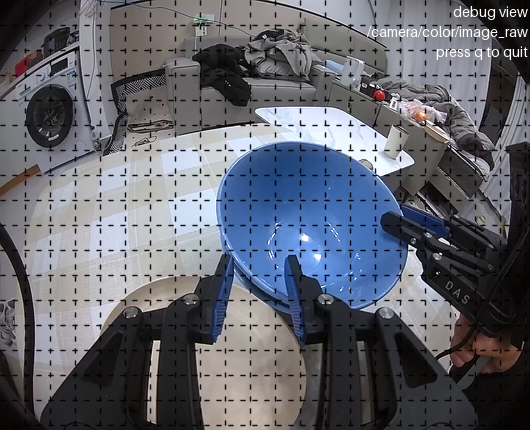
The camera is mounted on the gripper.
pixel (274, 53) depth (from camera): 180.2cm
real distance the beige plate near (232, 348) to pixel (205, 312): 18.2cm
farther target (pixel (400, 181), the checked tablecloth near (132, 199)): Pixel (400, 181)
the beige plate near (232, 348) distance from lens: 20.2cm
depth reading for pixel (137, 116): 216.7cm
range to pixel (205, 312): 7.3cm
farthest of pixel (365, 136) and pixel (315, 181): Pixel (365, 136)
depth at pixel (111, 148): 158.1cm
